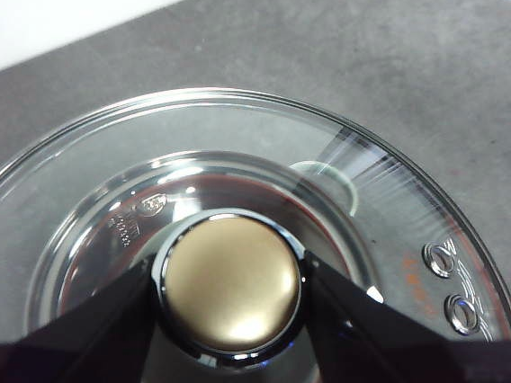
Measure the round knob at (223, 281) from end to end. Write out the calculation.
Real size ≈ 3.7 cm
Edges: (164, 272), (298, 294)
Size in pixels = sqrt((298 - 164)^2 + (294 - 272)^2) = 136 px
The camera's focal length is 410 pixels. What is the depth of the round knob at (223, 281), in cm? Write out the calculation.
Depth = focal length * real size / size in pixels = 410 * 3.7 / 136 = 11.2 cm
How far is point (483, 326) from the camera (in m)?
0.169
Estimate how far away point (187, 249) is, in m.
0.117
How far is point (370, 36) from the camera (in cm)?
69.0
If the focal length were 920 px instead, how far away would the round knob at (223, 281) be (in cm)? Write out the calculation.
Depth = focal length * real size / size in pixels = 920 * 3.7 / 136 = 25.0 cm
